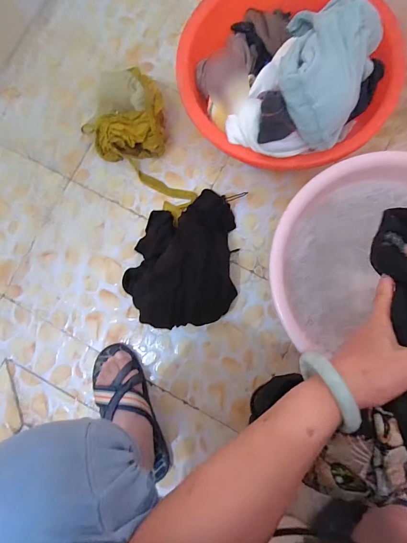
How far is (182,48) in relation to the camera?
593 millimetres

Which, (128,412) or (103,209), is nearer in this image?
(128,412)

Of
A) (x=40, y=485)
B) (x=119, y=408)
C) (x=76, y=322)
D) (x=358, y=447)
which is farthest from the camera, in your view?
(x=76, y=322)

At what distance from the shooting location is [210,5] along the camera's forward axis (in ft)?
1.95

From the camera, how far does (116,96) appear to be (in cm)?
67.0

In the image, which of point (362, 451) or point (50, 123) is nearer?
point (362, 451)

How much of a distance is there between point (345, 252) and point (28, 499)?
54.5 centimetres

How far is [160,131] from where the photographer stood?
64.5 centimetres

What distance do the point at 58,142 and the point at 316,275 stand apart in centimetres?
64.9

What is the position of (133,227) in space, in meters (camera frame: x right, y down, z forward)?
(-0.154, -0.096, 0.691)

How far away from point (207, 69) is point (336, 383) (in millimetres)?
625

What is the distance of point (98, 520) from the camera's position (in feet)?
0.72

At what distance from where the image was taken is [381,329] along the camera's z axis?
30.8 cm

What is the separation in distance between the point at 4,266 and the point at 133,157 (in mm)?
381

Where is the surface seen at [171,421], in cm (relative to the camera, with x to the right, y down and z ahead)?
(-6.4, 30.1, 63.3)

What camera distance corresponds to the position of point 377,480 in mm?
286

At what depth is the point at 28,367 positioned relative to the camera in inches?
26.27

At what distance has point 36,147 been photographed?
0.74m

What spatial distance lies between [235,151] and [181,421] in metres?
0.53

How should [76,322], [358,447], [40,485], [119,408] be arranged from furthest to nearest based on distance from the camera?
1. [76,322]
2. [119,408]
3. [358,447]
4. [40,485]

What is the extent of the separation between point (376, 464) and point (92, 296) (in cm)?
57.2

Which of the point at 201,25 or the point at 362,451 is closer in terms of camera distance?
the point at 362,451

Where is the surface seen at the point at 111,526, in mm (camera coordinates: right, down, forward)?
(-66, 182, 225)
